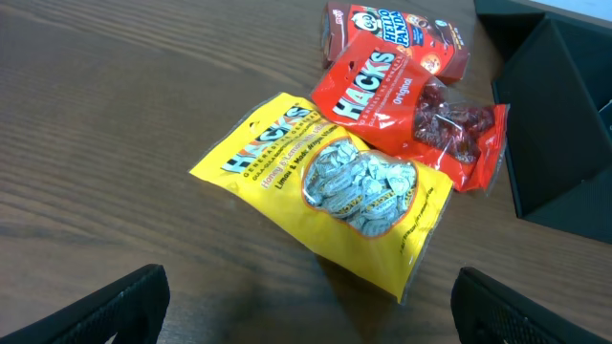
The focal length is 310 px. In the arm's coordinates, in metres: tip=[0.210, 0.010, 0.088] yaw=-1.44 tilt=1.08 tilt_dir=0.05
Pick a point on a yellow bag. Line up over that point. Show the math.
Yellow bag: at (356, 201)
Where the gripper would land: (277, 332)
Offset right in the picture ≈ 0.040 m
Offset up in the picture ≈ 0.068 m
Picture right, in the arm's axes = (cos(yaw), sin(yaw)) = (cos(-1.44), sin(-1.44)) = (0.130, -0.991)
Picture up, in the arm's axes = (-sin(yaw), cos(yaw)) = (0.991, 0.130)
Move = offset right × picture right + offset up × picture up = 0.040 × (0.130, -0.991) + 0.068 × (0.991, 0.130) = (0.073, -0.031) m
Target = tip + move = (0.210, 0.010) + (0.073, -0.031) = (0.283, -0.021) m
Distance to move = √(0.073² + (-0.031)²) = 0.079 m
Lined up before the move (within 0.02 m)? 0.079 ≥ 0.02, so no
